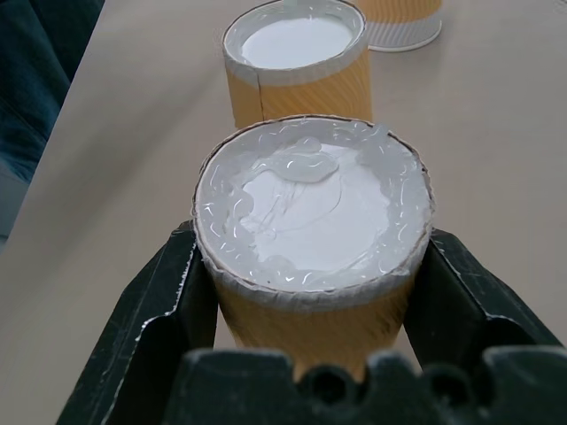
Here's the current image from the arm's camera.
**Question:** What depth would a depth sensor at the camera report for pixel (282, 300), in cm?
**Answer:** 6.5

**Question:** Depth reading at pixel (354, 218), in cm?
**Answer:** 7.9

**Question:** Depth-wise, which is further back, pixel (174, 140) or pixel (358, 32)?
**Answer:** pixel (174, 140)

